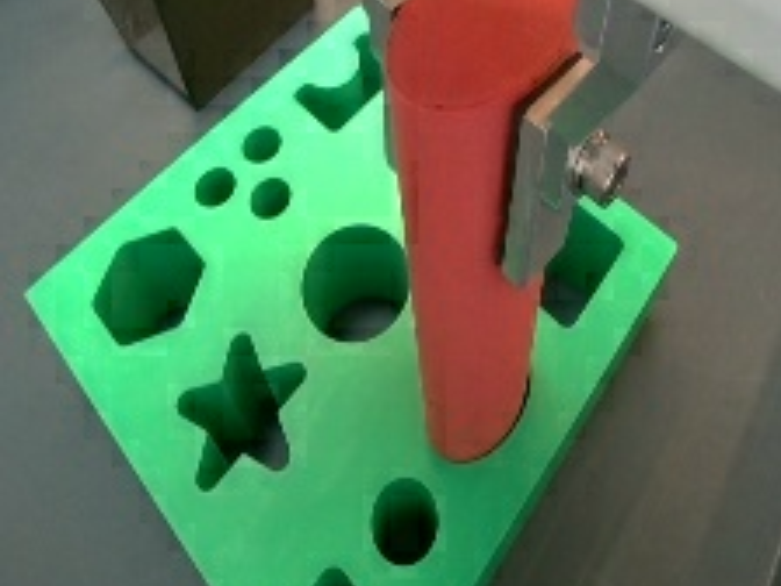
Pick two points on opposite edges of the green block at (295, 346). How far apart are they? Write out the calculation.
Real size: about 23.1 cm
Edge pixels: (117, 217), (523, 512)
Size in pixels = sqrt((523 - 117)^2 + (512 - 217)^2) = 502 px
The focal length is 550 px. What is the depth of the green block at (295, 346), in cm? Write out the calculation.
Depth = focal length * real size / size in pixels = 550 * 23.1 / 502 = 25.3 cm
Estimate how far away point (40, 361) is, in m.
0.304
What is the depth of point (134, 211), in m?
0.284
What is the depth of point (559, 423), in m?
0.233
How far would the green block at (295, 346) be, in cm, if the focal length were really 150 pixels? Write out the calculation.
Depth = focal length * real size / size in pixels = 150 * 23.1 / 502 = 6.9 cm
